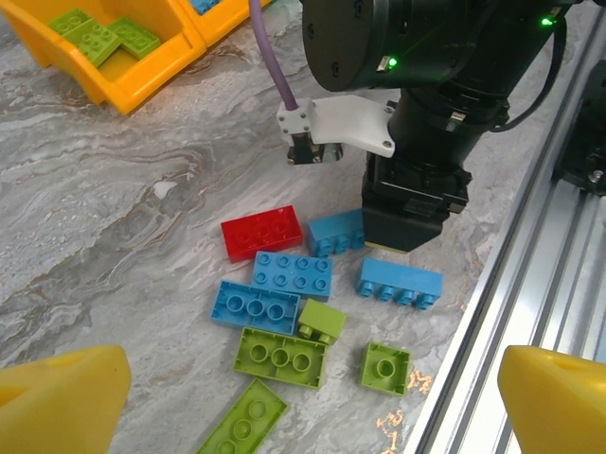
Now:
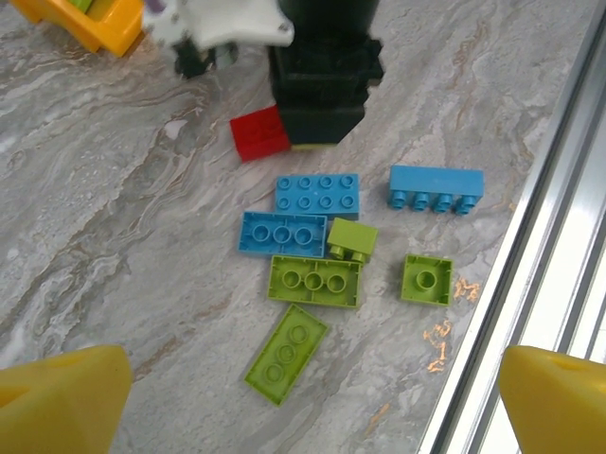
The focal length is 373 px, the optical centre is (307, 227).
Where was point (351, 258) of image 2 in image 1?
[318, 339]
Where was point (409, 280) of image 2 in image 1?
[369, 367]
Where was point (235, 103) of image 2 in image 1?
[225, 175]
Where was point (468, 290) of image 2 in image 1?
[421, 382]
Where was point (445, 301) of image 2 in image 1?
[401, 391]
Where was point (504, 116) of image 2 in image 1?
[461, 227]
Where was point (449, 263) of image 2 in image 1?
[407, 355]
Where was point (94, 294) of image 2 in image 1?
[45, 343]
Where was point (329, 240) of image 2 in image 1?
[301, 319]
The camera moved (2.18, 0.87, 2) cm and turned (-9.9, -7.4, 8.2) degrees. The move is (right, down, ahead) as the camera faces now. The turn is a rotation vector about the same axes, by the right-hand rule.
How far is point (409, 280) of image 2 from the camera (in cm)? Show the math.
In image 1: (369, 367)
Lens distortion: small
Without the rotation = (369, 367) rotated by (9.9, 7.4, -8.2) degrees = (431, 287)
Disparity in x = 431 - 409 = 22 px
Pixels from centre = 431 - 307 = 124 px
Depth = (focal length · move right - pixels from centre · move ahead) / disparity = (373 · 2.18 - 124 · 2) / 22 = (813.14 - 248) / 22 = 565.14 / 22 = 25.7 cm
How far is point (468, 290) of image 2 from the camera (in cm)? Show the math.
In image 1: (421, 382)
Lens distortion: small
Without the rotation = (421, 382) rotated by (9.9, 7.4, -8.2) degrees = (485, 296)
Disparity in x = 485 - 468 = 17 px
Pixels from centre = 485 - 307 = 178 px
Depth = (focal length · move right - pixels from centre · move ahead) / disparity = (373 · 2.18 - 178 · 2) / 17 = (813.14 - 356) / 17 = 457.14 / 17 = 26.9 cm
